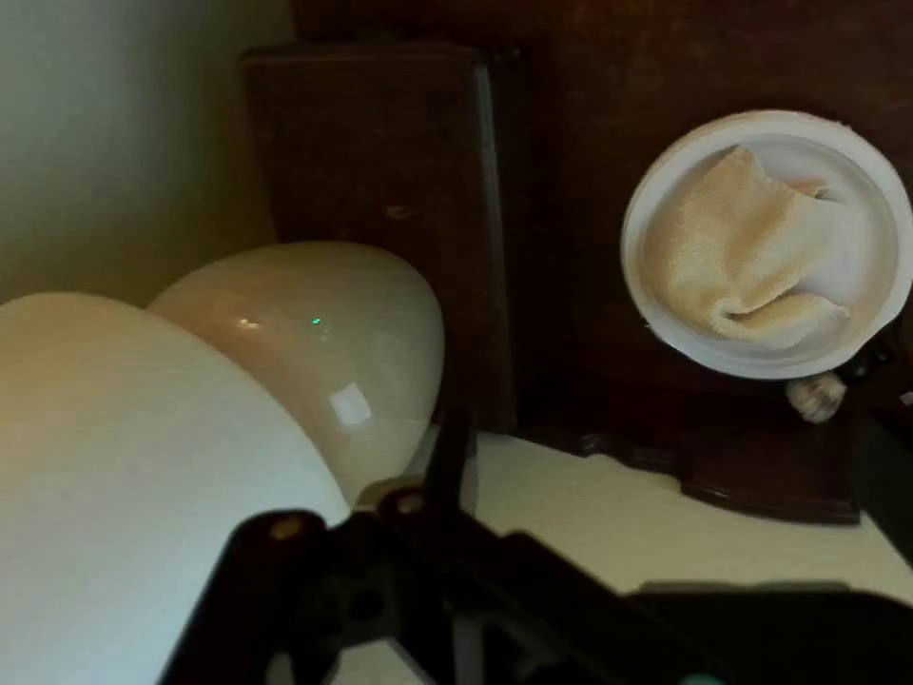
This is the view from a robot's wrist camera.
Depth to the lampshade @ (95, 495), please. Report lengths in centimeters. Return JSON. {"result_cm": 29.1}
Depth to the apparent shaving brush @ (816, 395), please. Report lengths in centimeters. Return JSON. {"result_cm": 68.7}
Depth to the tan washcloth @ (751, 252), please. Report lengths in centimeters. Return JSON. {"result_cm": 62.0}
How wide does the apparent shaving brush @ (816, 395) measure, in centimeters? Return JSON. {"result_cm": 5.3}
